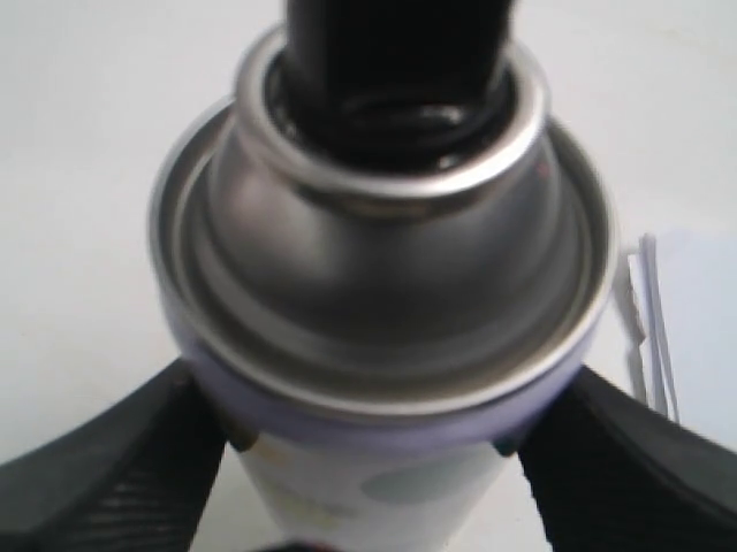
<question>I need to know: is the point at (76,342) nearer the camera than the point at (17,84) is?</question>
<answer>Yes.</answer>
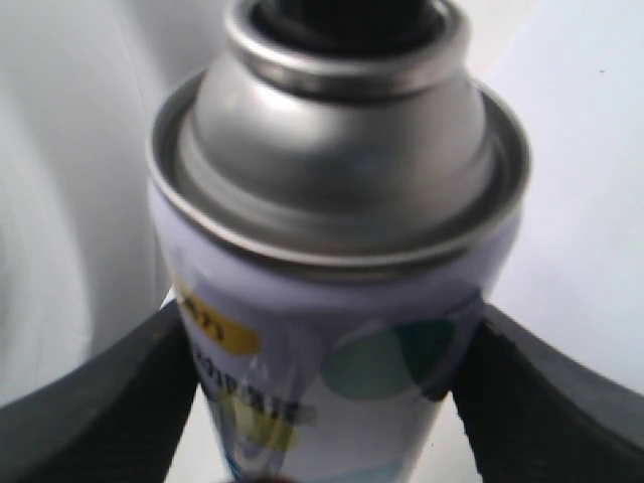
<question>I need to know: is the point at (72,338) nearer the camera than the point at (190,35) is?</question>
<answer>No.</answer>
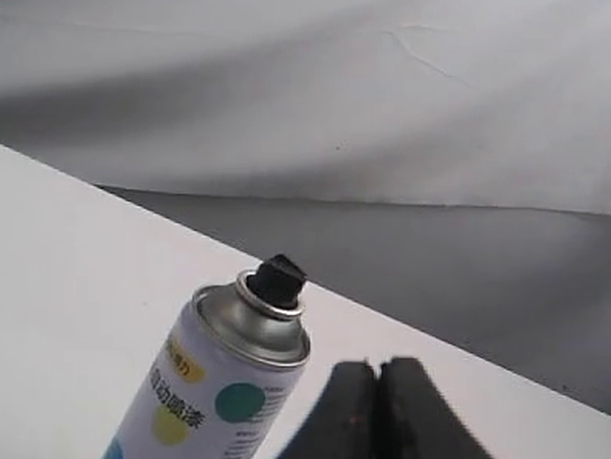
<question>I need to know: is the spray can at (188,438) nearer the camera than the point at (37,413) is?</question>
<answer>Yes.</answer>
